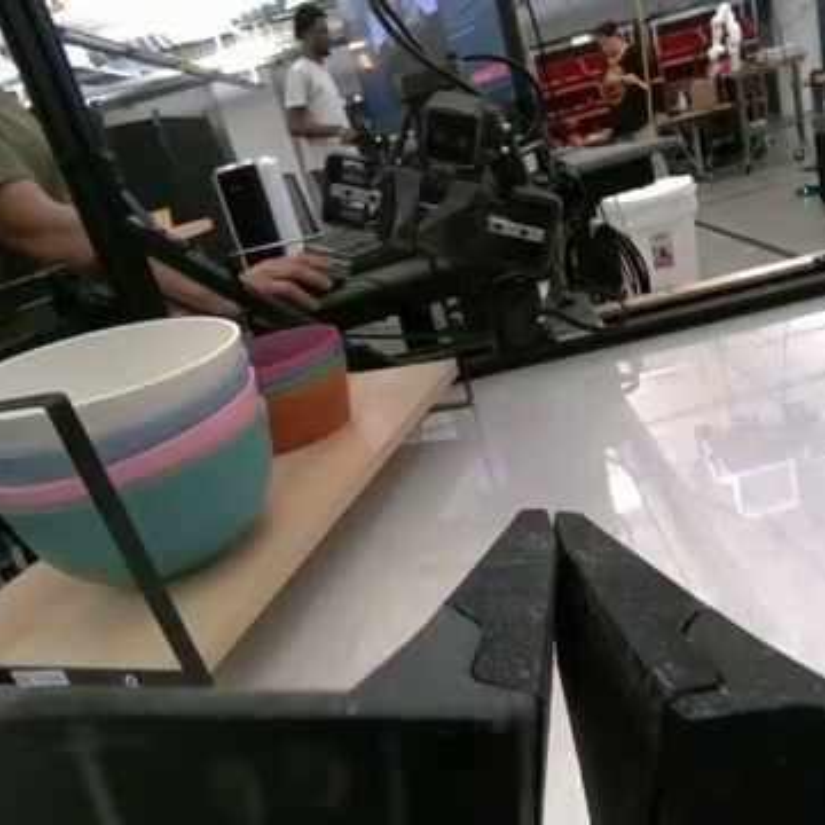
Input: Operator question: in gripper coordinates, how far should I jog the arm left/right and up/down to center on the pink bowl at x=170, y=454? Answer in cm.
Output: left: 16.9 centimeters / down: 9.6 centimeters
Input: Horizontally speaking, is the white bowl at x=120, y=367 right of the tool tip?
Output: no
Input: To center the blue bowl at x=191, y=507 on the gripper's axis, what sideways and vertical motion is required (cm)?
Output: left: 16.6 centimeters / down: 13.0 centimeters
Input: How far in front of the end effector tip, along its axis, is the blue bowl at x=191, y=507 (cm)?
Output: around 26.0 centimeters
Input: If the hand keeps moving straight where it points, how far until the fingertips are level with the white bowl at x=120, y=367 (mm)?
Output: around 344 millimeters
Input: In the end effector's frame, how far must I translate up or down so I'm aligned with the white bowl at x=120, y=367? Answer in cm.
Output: down: 7.7 centimeters
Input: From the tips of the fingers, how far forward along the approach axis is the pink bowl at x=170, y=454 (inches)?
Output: around 9.9 inches
